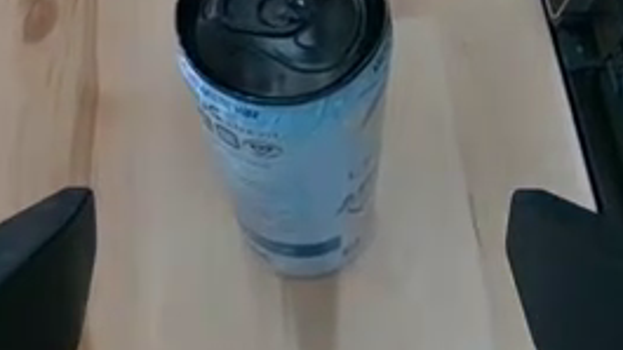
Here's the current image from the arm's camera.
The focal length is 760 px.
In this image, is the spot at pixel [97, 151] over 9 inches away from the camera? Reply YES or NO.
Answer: YES
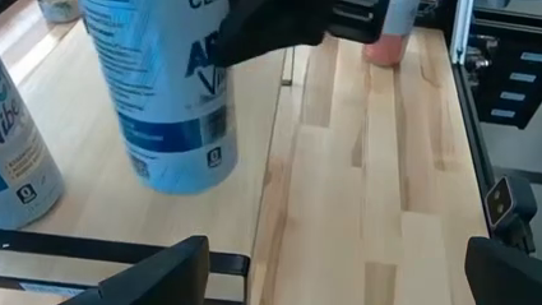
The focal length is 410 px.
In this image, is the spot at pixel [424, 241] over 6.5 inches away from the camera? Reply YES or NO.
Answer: YES
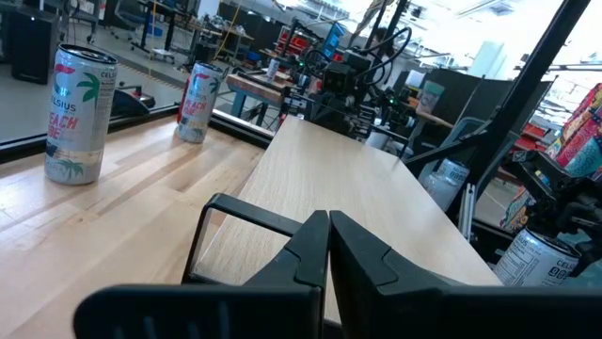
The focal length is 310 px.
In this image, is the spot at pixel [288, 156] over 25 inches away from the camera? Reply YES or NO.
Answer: NO
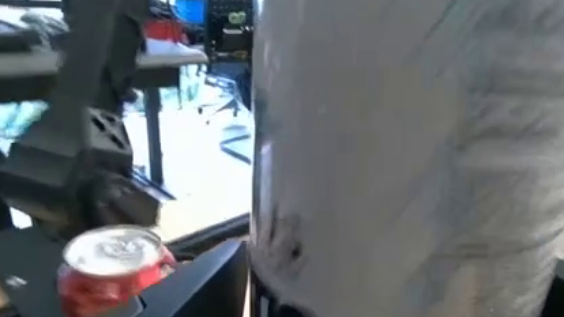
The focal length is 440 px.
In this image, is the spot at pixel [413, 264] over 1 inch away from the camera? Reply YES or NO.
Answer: YES
